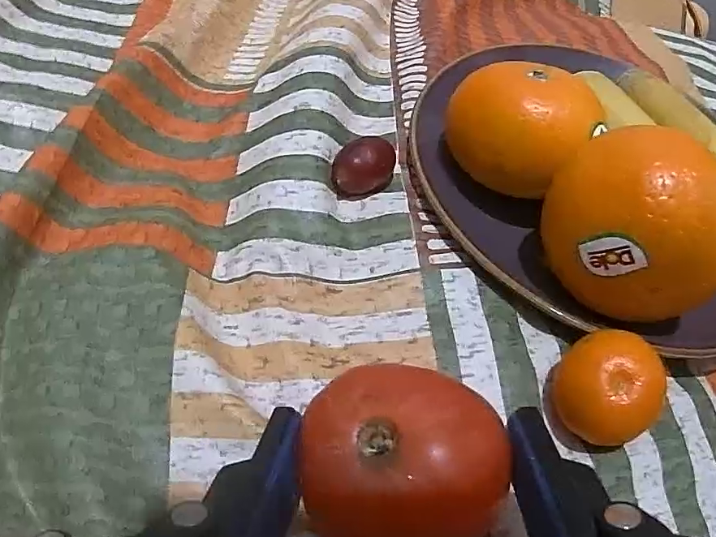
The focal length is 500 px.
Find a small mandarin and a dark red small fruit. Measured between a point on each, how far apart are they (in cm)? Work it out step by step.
Small mandarin: pixel (609, 388), depth ≈ 12.9 cm
Dark red small fruit: pixel (361, 165), depth ≈ 17.9 cm
Offset in the image plane ≈ 10.3 cm
Depth offset = 17.9 − 12.9 = 5.0 cm
Straight-line distance = √(offset in the image plane² + depth offset²) = √(10.3² + 5.0²) = 11.4 cm
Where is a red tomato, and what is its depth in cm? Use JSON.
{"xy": [406, 466], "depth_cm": 9.5}
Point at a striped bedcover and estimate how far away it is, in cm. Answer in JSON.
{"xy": [84, 257], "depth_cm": 14.1}
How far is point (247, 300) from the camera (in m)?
0.155
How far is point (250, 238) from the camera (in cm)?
16.8
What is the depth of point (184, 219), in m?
0.168
